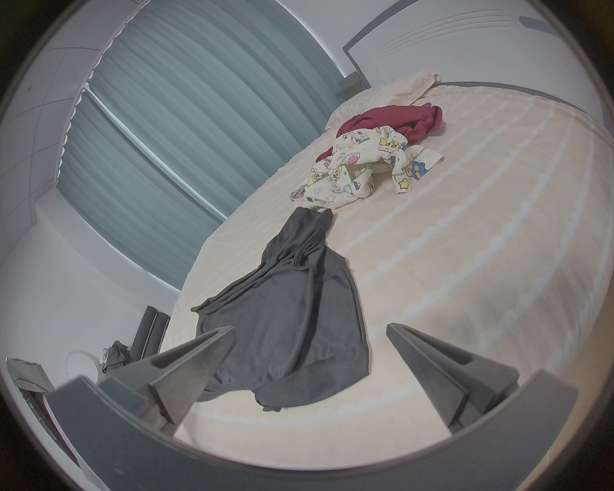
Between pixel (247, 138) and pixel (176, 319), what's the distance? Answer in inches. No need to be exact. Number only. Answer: 59
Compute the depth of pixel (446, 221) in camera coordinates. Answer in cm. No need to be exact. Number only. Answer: 20
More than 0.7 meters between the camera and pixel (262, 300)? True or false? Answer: false
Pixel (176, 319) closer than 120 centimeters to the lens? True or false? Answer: true
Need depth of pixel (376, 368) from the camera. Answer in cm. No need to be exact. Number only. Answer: 16
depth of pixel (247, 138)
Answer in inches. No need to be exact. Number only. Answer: 50
